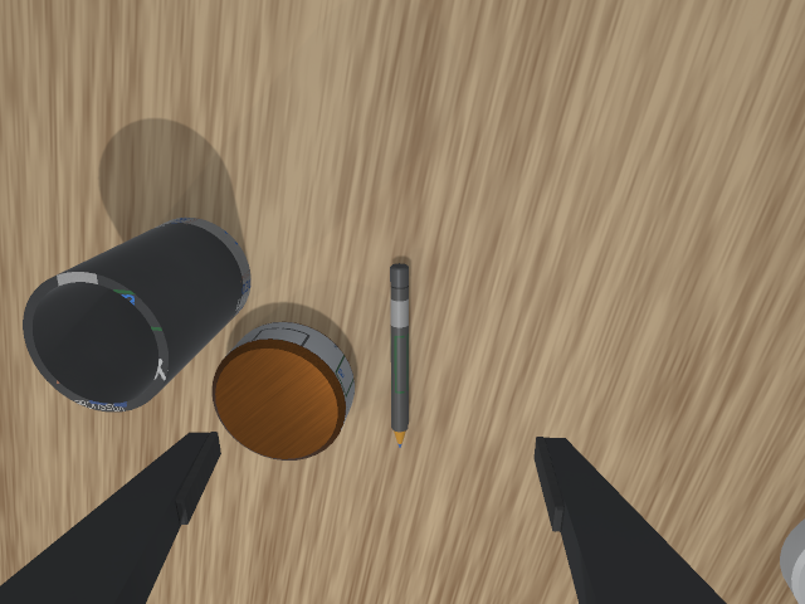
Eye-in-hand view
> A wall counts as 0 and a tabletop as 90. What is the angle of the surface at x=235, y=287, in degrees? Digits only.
0
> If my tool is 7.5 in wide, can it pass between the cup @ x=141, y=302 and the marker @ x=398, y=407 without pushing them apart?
no
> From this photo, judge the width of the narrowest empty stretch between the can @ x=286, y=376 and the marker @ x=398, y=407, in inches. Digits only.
0.9
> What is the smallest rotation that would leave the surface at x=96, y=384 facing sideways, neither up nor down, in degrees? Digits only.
0
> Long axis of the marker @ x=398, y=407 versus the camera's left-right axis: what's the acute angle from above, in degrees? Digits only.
90
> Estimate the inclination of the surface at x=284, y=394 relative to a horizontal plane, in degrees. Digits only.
0
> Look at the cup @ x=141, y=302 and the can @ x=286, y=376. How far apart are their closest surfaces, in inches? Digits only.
0.5
